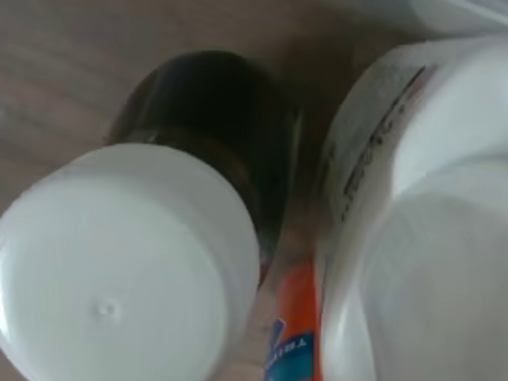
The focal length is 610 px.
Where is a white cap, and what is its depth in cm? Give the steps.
Position in the image: (122, 260)
Endpoints: (25, 376), (223, 178)
Apparent size = √((223 − 25)² + (376 − 178)²) = 280 px
Actual size ≈ 3.2 cm
Distance from the camera = focal length × actual size ÷ apparent size = 610 × 3.2 ÷ 280 = 7.0 cm
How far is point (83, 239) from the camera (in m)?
0.06
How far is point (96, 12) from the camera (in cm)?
16.4
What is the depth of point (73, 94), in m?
0.17
